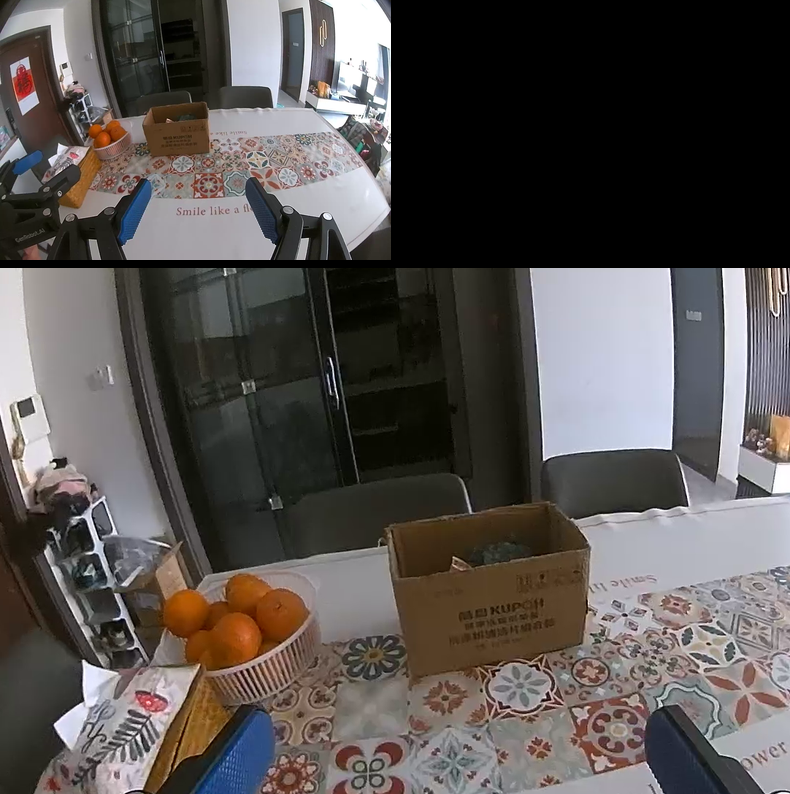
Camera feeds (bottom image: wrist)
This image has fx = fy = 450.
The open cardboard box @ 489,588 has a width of twenty-three centimetres.
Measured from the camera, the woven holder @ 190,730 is forty-one centimetres away.
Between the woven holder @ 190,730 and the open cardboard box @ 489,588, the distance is thirty-eight centimetres.
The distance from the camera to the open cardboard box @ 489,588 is fifty-one centimetres.
